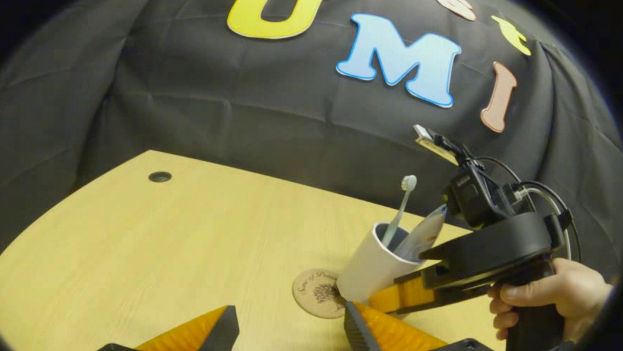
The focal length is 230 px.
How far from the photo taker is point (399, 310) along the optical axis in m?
0.185

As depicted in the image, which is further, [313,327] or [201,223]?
[201,223]

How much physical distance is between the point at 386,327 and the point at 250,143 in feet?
2.435

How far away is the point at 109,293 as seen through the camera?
0.550 ft

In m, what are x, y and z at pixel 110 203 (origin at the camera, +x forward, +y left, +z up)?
(0.331, 0.416, -0.047)

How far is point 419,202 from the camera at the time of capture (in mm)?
823

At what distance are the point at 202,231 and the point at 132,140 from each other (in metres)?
0.700

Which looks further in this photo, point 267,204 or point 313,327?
point 267,204

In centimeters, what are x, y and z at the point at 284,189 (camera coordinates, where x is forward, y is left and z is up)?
(63.0, 7.6, -4.3)

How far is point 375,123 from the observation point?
737 mm

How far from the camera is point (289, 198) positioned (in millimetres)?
590

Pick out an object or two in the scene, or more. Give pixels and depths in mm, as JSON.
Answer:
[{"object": "white cup", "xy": [369, 270], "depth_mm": 246}, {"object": "tabletop", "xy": [179, 245], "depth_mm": 310}, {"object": "dark cloth wall", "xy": [235, 103], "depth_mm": 709}, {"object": "round coaster", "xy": [315, 293], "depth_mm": 298}]

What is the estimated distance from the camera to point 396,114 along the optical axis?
2.371ft

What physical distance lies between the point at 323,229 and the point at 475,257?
1.234ft

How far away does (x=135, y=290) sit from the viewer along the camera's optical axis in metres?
0.196

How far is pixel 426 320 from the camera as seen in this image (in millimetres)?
279

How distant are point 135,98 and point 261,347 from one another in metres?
0.977

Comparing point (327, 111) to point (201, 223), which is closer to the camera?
point (201, 223)
